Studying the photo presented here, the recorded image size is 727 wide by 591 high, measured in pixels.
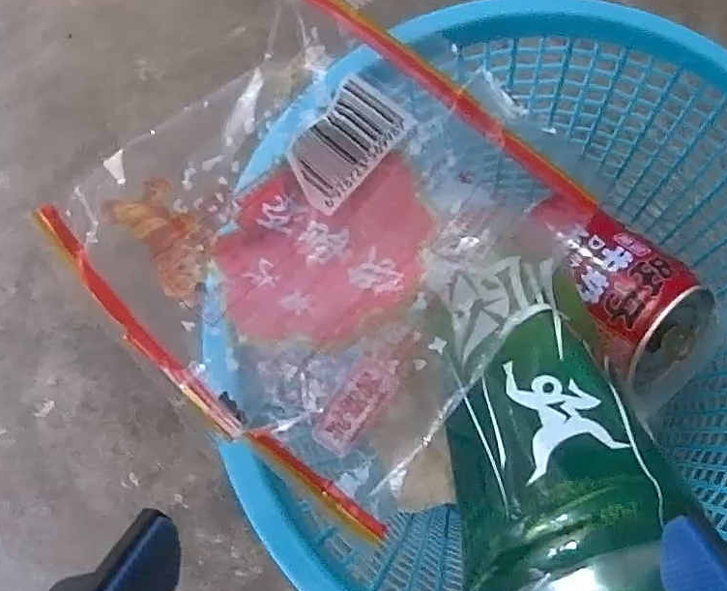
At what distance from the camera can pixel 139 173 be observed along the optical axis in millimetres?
165

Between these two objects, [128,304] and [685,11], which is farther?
[685,11]

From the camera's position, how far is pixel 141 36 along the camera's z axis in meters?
0.50

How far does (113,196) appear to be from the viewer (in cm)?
15.9

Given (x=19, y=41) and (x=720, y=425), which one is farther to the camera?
(x=19, y=41)

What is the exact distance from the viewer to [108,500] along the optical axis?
0.40 metres

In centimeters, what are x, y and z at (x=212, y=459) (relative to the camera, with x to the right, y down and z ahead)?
(-10.7, 11.3, 39.9)

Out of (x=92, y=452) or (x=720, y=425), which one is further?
(x=92, y=452)

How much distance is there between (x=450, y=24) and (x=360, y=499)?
0.17 meters

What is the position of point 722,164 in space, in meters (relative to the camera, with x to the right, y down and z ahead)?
(0.158, -0.062, 0.228)

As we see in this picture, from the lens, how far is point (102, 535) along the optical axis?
391 mm

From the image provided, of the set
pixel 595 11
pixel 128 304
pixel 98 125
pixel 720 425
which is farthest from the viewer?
pixel 98 125

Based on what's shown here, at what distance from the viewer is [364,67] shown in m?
0.18

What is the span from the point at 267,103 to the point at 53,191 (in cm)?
37.6

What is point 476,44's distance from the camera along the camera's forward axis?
0.713 feet

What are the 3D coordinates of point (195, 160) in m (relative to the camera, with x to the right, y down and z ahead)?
(-0.051, -0.041, 0.172)

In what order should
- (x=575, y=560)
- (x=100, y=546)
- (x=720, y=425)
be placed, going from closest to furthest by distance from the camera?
(x=575, y=560), (x=720, y=425), (x=100, y=546)

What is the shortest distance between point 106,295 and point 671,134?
23.5 cm

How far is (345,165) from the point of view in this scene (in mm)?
181

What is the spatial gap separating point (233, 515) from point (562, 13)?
0.36 m

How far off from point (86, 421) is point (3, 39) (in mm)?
439

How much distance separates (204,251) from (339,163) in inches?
1.91

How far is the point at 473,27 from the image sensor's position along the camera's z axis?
208 mm
